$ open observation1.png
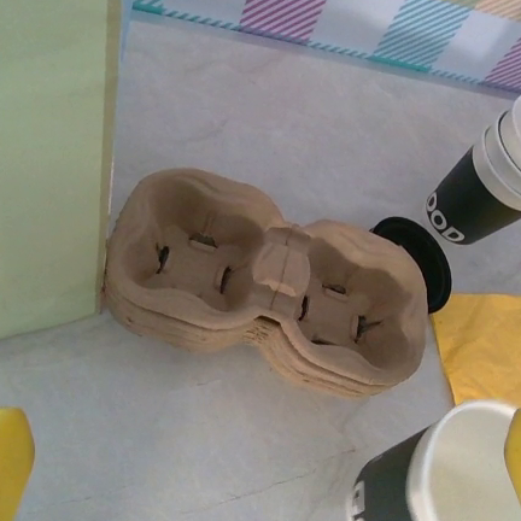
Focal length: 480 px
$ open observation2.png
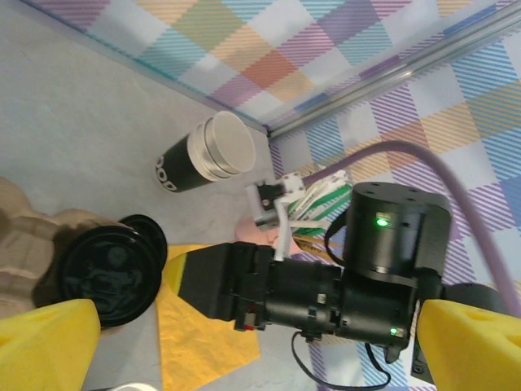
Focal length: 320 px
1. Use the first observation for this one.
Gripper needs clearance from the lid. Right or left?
left
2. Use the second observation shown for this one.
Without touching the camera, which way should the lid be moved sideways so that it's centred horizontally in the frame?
right
